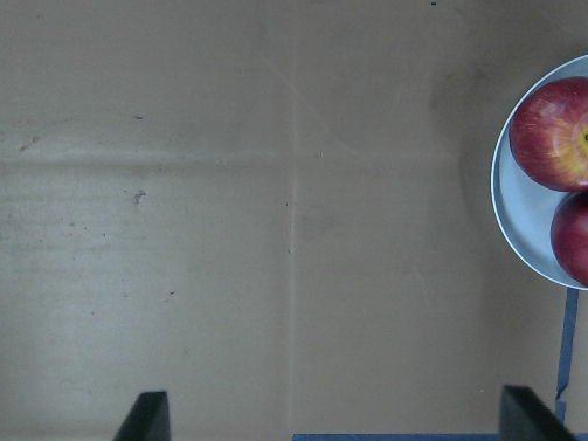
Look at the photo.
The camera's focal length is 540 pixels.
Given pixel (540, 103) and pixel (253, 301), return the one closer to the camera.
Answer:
Looking at pixel (540, 103) and pixel (253, 301), the camera sits closer to pixel (540, 103).
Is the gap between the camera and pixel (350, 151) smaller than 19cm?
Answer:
No
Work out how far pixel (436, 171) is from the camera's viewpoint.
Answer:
The picture puts pixel (436, 171) at a depth of 42.1cm.
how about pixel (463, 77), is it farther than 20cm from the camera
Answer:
Yes
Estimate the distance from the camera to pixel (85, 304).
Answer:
The distance from the camera to pixel (85, 304) is 43.7cm.
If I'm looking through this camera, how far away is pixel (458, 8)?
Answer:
Relative to the camera, pixel (458, 8) sits at a depth of 39.8cm.
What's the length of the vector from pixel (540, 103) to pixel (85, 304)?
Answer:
The distance of pixel (540, 103) from pixel (85, 304) is about 37.1cm.
